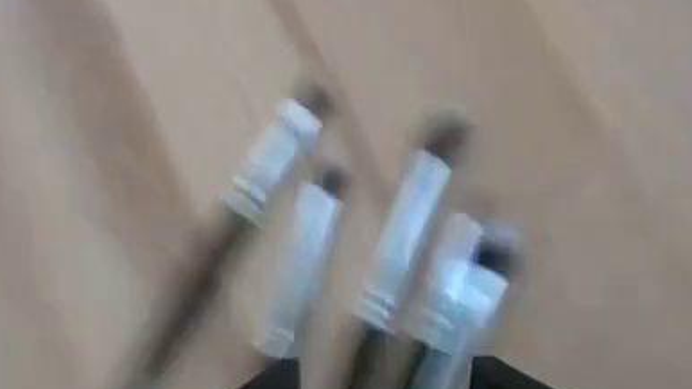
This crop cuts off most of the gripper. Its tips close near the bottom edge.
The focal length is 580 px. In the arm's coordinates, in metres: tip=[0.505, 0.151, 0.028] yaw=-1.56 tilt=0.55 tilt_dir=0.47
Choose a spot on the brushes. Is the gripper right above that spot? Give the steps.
Brushes: at (366, 296)
Spot straight below the gripper: (396, 375)
Error right in the image ≈ -0.006 m
Error up in the image ≈ 0.018 m
Image right, in the arm's axes = (cos(yaw), sin(yaw)) = (cos(-1.56), sin(-1.56)) = (0.011, -1.000)
Image up, in the arm's axes = (-sin(yaw), cos(yaw)) = (1.000, 0.011)
Move = error right × image right + error up × image up = -0.006 × (0.011, -1.000) + 0.018 × (1.000, 0.011) = (0.018, 0.006) m
Target = tip + move = (0.505, 0.151) + (0.018, 0.006) = (0.523, 0.157) m
Length of the move = √(0.018² + 0.006²) = 0.019 m
Lined up (within 0.02 m)? 0.019 < 0.02, so yes
